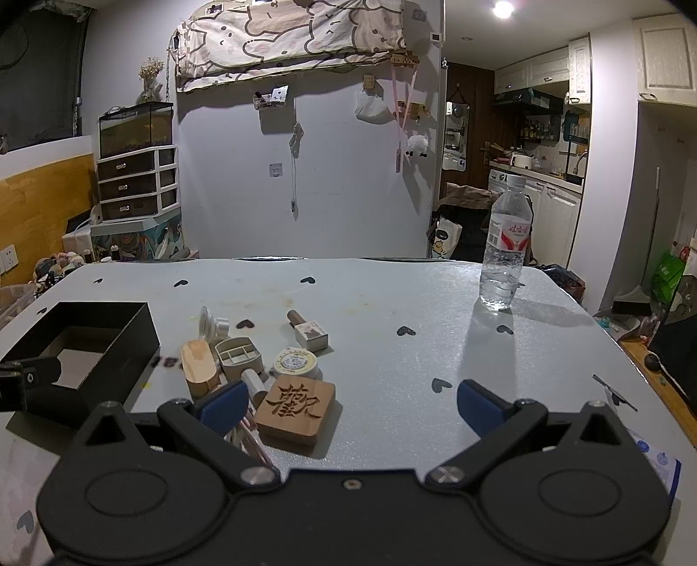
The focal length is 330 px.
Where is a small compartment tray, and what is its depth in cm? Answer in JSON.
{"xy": [239, 355], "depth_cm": 38.2}
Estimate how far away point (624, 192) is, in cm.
118.4
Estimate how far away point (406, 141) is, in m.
1.17
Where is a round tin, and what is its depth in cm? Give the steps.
Pixel: (295, 362)
Opposite edges: (273, 362), (317, 362)
Apparent span = 317 − 273 = 44 px
Physical span ≈ 5.1 cm
Distance = focal length × physical span ÷ apparent span = 330 × 5.1 ÷ 44 = 38.2 cm
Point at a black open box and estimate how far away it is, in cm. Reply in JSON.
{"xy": [109, 322], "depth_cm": 37.1}
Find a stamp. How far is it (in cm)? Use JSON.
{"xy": [307, 331], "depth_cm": 41.5}
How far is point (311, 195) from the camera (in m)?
1.30
